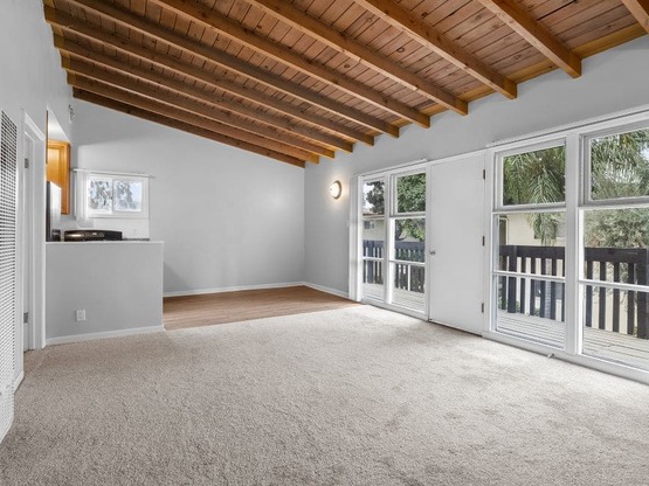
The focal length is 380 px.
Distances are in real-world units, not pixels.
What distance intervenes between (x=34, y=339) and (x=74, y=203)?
106 inches

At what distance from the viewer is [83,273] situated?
388 centimetres

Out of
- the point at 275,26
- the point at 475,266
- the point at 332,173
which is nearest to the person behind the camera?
the point at 275,26

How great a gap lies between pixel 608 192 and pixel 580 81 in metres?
0.93

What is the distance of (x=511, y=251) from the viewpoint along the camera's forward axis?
3866 millimetres

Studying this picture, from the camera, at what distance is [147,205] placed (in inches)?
246

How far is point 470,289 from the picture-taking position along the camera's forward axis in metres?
4.04

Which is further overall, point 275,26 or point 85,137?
point 85,137

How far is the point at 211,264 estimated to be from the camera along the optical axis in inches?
267

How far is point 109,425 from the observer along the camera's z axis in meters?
2.16

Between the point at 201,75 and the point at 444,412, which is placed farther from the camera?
the point at 201,75

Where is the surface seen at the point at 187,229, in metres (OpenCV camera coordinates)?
(-2.30, -0.23, 6.58)

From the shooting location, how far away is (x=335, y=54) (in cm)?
357

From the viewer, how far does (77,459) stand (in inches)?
72.4

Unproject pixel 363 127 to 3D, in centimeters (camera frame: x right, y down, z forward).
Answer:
(55, -162, 537)

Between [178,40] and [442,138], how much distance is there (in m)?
2.91

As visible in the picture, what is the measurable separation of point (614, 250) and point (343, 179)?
155 inches

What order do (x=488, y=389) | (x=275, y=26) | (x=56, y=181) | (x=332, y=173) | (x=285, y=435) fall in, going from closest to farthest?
(x=285, y=435), (x=488, y=389), (x=275, y=26), (x=56, y=181), (x=332, y=173)

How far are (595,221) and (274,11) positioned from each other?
3034 mm

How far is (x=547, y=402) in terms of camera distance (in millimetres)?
2369

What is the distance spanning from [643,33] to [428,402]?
9.66 feet

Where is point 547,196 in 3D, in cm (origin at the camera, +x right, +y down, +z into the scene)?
(203, -42, 338)

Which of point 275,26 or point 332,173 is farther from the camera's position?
point 332,173
